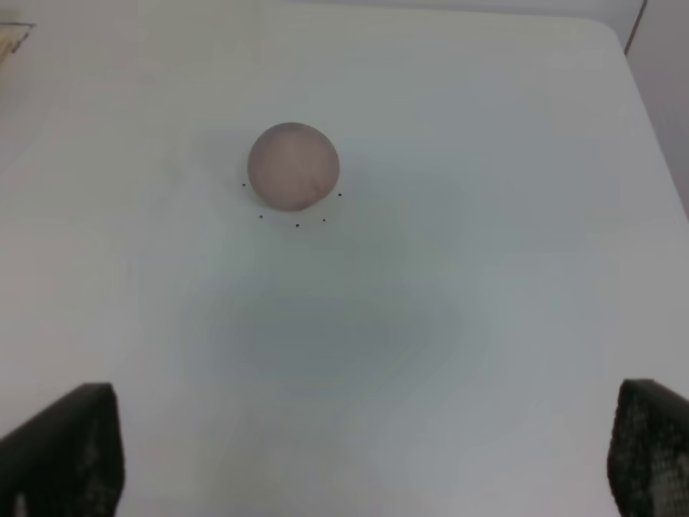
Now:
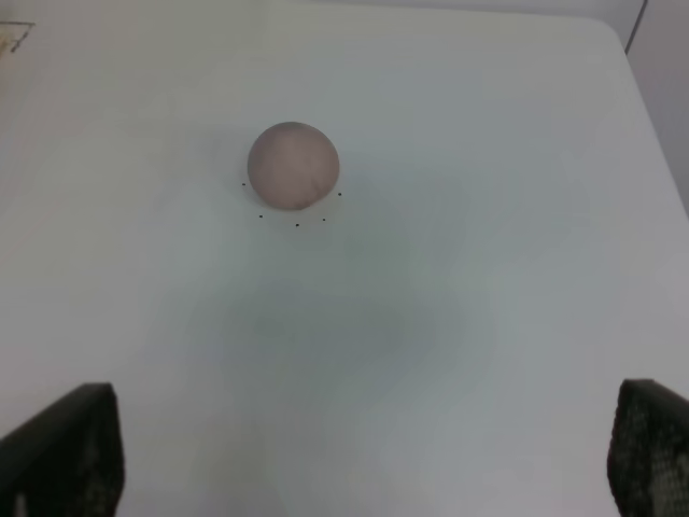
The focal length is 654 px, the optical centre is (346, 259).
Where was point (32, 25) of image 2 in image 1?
[33, 25]
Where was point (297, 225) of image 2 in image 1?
[297, 226]
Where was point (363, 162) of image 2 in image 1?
[363, 162]
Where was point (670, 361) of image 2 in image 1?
[670, 361]
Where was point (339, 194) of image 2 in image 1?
[339, 194]
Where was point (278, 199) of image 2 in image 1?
[278, 200]
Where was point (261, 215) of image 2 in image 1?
[261, 216]
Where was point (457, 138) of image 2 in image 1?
[457, 139]
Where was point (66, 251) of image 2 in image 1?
[66, 252]
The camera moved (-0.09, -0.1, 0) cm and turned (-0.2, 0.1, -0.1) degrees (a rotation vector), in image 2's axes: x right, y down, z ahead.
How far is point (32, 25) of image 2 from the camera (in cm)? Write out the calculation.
Same point in image 1: (33, 25)
Lens distortion: small
Without the rotation = (33, 25) rotated by (0.2, -0.1, 0.1) degrees = (32, 22)
Disparity in y = 22 - 25 = -3 px, too small to triangulate
Estimated depth ~ 58.0 cm
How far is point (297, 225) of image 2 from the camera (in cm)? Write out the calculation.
Same point in image 1: (297, 226)
Lens distortion: small
Without the rotation = (297, 226) rotated by (0.2, -0.1, 0.1) degrees = (296, 224)
Disparity in x = 296 - 297 = -1 px, too small to triangulate
Estimated depth ~ 44.4 cm
